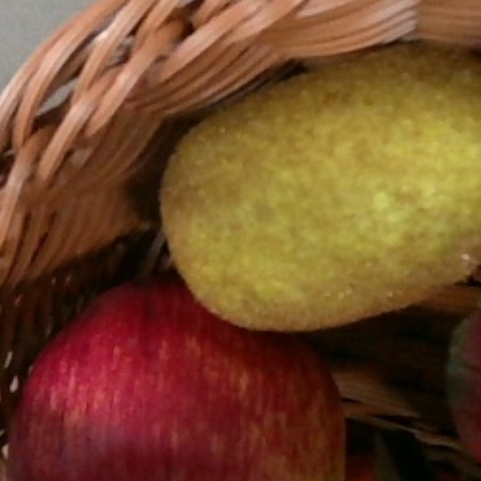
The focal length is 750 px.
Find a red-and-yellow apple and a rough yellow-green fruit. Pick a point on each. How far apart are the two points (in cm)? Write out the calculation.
Red-and-yellow apple: pixel (174, 445), depth: about 13.5 cm
Rough yellow-green fruit: pixel (345, 183), depth: about 11.8 cm
Offset across the image: about 5.5 cm
Depth offset = 13.5 - 11.8 = 1.7 cm
Total distance = sqrt(offset across the image^2 + depth offset^2) = sqrt(5.5^2 + 1.7^2) = 5.8 cm
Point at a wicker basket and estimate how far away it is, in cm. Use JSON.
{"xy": [87, 104], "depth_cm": 11.8}
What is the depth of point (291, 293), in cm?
12.6
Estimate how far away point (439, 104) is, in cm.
11.8
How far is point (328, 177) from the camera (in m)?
0.12
